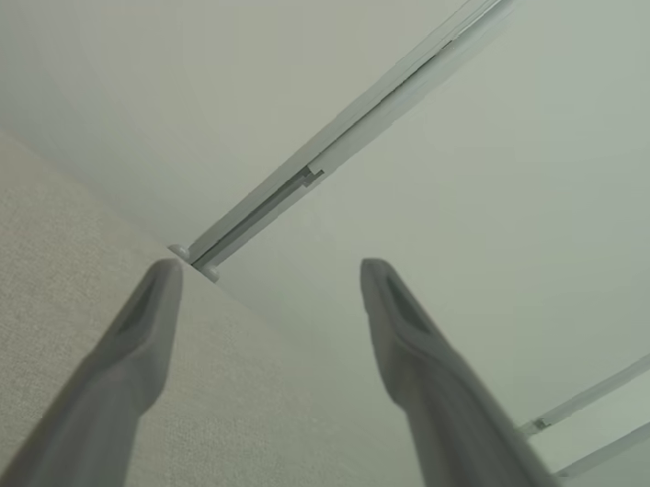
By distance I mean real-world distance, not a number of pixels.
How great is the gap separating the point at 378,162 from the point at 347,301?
290 millimetres

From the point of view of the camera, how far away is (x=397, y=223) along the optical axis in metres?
0.830

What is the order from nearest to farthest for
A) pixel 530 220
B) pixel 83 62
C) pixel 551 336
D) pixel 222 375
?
pixel 222 375, pixel 83 62, pixel 530 220, pixel 551 336

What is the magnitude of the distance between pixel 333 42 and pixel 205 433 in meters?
0.523

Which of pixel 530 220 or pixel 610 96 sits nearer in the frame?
pixel 610 96

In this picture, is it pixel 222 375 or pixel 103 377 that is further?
pixel 222 375

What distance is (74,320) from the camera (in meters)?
0.269

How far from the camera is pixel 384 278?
0.102m

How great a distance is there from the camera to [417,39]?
0.654 meters

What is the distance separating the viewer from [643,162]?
85.1cm

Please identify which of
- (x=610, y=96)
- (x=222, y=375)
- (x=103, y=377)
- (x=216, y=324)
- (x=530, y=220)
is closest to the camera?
(x=103, y=377)

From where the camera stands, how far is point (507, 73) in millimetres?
714

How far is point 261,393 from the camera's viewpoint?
403 millimetres

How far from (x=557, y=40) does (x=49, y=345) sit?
77.3 centimetres

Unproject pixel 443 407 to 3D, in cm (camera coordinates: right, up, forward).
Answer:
(1.8, -2.6, 7.5)

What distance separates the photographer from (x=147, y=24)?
0.541m

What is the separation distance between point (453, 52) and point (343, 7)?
189mm

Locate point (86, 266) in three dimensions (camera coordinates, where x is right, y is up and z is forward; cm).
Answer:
(-17.2, -1.7, 31.5)

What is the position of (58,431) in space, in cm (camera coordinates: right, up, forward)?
(-3.7, -2.6, 6.1)

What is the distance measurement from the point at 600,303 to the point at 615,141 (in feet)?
1.280

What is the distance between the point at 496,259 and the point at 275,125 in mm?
519

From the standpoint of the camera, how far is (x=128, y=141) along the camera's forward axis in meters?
0.622

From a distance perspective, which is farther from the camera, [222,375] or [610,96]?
[610,96]
